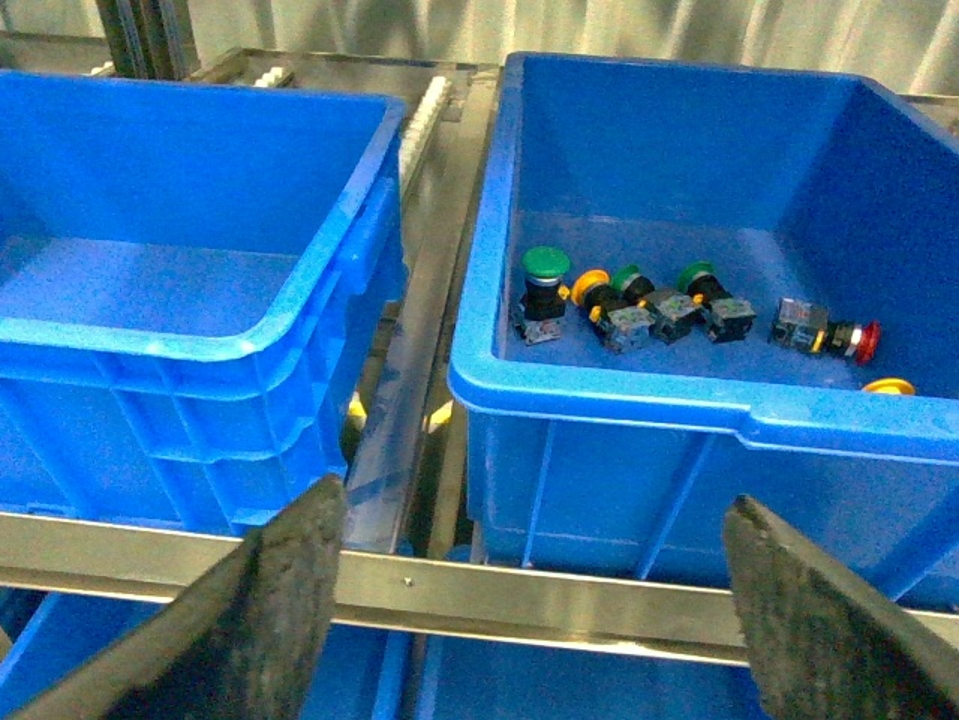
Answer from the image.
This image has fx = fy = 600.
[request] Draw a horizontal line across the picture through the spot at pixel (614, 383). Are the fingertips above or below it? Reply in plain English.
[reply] In the picture, the fingertips are below the spot at pixel (614, 383).
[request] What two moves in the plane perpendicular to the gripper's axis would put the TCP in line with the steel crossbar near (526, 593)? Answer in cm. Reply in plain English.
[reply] In gripper coordinates, pointing the fingers straight at the steel crossbar near (526, 593) calls for a shift of 1.9 centimetres to the right and 21.6 centimetres down.
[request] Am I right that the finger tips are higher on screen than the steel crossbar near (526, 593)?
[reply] Yes.
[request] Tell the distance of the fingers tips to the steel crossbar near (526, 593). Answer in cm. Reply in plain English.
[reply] The distance separating the steel crossbar near (526, 593) from the fingertips is 26.8 centimetres.
